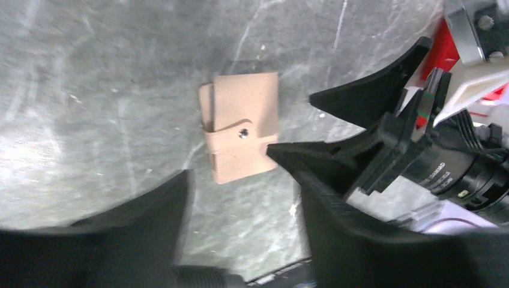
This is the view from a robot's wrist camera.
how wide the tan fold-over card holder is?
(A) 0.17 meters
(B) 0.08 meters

(B) 0.08 meters

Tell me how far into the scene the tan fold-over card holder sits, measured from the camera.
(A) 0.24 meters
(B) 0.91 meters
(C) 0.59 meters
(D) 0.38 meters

(A) 0.24 meters

